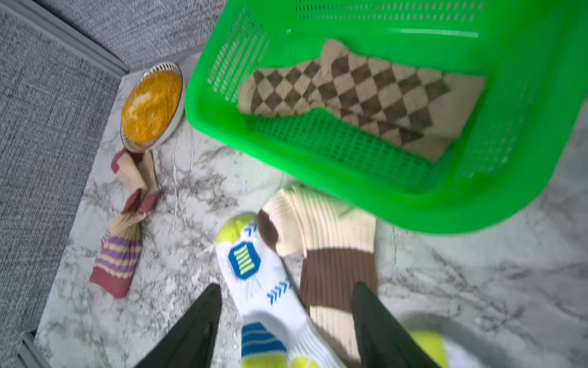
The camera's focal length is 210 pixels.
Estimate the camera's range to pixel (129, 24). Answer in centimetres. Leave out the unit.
48.7
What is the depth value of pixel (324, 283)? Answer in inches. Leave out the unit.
9.9
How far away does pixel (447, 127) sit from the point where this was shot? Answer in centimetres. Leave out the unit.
21.8
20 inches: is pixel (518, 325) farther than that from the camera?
nope
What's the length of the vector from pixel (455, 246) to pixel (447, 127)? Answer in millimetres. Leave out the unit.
116
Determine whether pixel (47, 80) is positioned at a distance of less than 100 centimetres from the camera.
yep
